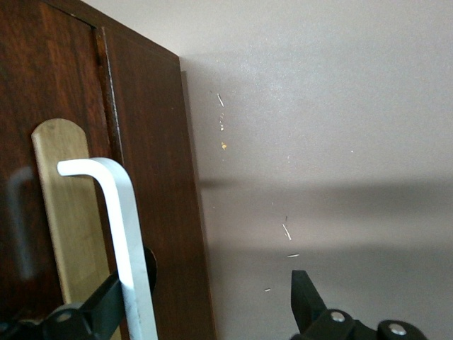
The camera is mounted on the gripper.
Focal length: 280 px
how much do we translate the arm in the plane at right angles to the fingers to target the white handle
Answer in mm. left 42 and up 62
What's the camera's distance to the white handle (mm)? 125
